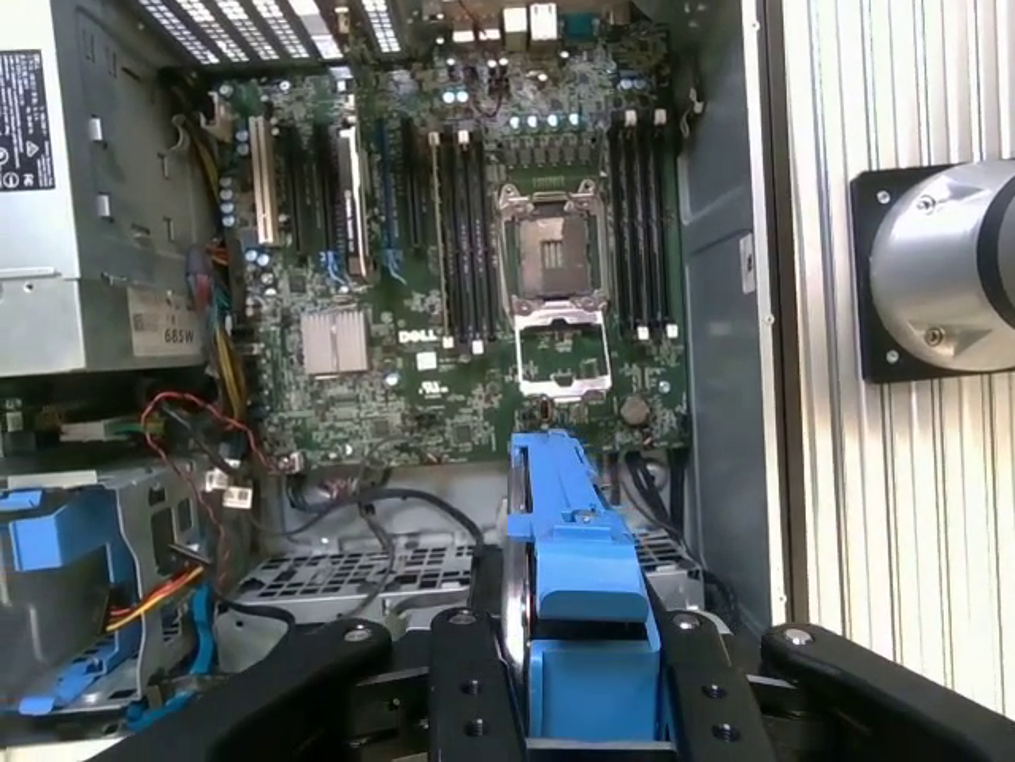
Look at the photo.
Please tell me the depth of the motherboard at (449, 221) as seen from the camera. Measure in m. 0.442m
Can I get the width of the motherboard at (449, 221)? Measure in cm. 31.2cm
